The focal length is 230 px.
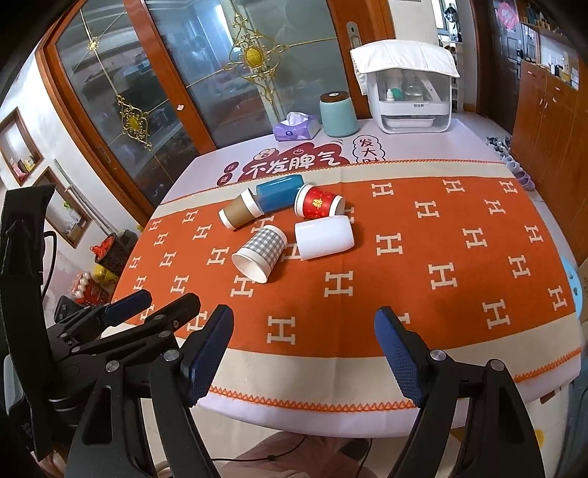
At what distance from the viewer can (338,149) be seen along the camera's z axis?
2.057 feet

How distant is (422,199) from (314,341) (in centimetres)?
36.3

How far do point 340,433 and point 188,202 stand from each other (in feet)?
2.456

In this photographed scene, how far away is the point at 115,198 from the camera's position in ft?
3.626

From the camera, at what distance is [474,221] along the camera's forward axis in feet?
1.181

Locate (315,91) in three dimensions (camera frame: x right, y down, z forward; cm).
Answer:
(4.7, -62.9, 72.2)

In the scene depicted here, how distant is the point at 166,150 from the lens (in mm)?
982

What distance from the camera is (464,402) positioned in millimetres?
197

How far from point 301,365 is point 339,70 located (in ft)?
3.004

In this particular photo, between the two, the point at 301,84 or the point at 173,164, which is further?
the point at 173,164

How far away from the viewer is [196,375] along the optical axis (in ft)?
0.228

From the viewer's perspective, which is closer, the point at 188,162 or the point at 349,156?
the point at 349,156

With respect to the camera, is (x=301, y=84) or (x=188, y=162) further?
(x=188, y=162)

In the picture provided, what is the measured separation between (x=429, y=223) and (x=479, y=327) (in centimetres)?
22.0

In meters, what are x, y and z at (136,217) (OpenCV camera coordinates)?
(-1.194, -0.247, 1.275)

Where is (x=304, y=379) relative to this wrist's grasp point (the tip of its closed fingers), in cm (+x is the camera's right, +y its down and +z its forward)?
(0.1, 14.9, 16.4)

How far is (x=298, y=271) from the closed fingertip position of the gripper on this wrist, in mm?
279

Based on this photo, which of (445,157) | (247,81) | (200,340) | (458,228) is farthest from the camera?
(247,81)

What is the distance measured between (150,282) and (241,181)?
0.404 metres

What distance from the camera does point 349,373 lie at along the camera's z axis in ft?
0.924

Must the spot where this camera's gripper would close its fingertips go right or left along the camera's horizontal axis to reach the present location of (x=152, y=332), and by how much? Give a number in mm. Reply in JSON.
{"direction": "left", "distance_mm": 87}

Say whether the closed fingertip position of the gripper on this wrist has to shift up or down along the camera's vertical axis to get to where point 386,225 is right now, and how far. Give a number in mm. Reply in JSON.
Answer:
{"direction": "up", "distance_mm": 89}

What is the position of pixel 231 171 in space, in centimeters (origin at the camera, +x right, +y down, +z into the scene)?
(-24.7, -27.8, 71.8)

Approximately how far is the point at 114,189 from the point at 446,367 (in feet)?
5.541

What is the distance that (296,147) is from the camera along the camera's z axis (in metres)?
0.697

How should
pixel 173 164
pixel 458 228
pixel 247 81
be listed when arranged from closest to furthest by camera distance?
1. pixel 458 228
2. pixel 247 81
3. pixel 173 164

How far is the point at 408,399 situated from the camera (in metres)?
0.235
